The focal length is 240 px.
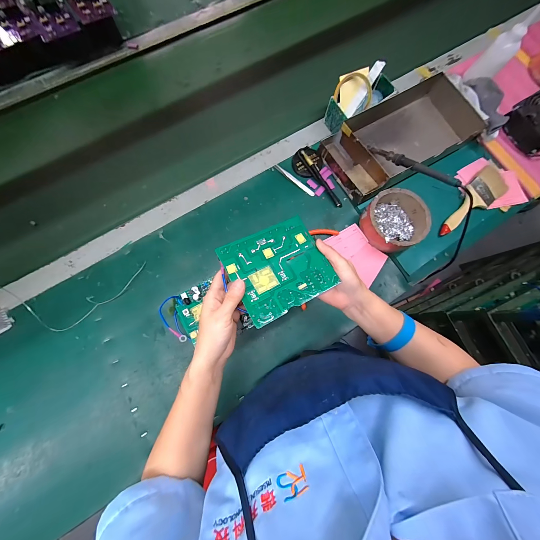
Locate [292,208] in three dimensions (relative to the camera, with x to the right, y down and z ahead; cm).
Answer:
(5.0, -13.7, 52.9)

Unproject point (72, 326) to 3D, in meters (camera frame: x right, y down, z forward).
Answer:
(-0.378, 0.109, 0.454)

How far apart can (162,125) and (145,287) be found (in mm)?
377

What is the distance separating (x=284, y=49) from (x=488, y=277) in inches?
46.12

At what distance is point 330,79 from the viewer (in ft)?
1.68

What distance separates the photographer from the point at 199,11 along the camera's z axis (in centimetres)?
63.6

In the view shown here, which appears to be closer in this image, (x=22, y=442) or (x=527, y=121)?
(x=22, y=442)

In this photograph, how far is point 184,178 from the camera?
0.55 m

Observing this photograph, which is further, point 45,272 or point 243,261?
point 45,272

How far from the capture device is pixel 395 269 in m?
0.50

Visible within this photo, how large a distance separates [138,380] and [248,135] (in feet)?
1.82

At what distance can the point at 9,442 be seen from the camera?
16.00 inches

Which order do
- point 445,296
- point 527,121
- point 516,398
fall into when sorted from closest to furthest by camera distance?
point 516,398 < point 527,121 < point 445,296

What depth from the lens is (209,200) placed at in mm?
520

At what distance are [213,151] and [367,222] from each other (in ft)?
1.24

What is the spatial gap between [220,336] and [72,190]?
0.48 meters

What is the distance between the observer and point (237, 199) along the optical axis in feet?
1.71

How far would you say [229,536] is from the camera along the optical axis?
6.88 inches

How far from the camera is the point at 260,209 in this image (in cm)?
52.2

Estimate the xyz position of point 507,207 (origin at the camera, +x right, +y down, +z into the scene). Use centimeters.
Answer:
(53.8, -14.2, 53.5)

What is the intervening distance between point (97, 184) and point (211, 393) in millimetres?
496

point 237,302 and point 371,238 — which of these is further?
point 371,238

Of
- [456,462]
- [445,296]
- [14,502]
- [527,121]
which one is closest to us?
[456,462]
